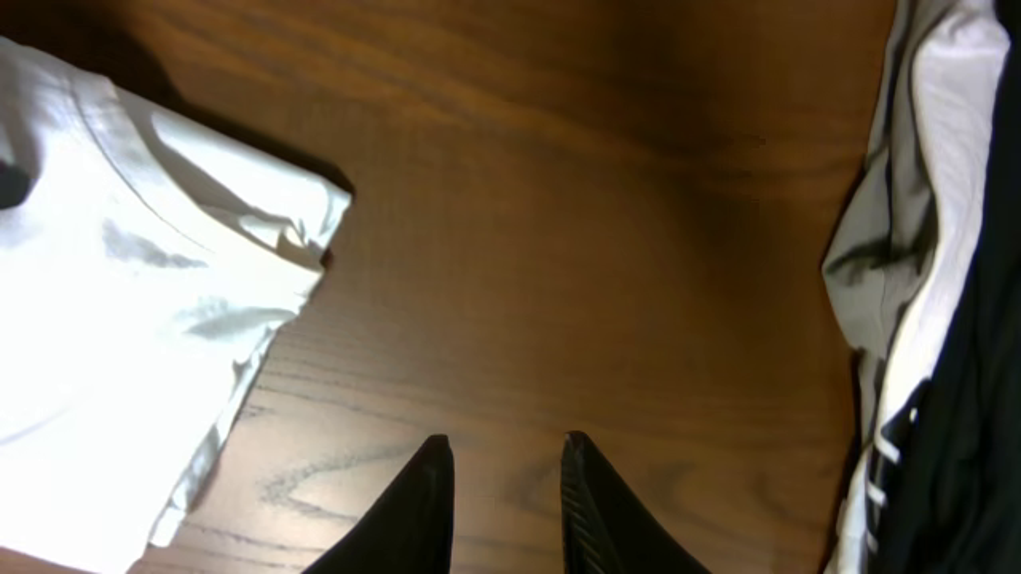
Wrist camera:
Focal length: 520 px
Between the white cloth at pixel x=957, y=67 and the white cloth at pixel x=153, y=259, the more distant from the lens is the white cloth at pixel x=957, y=67.
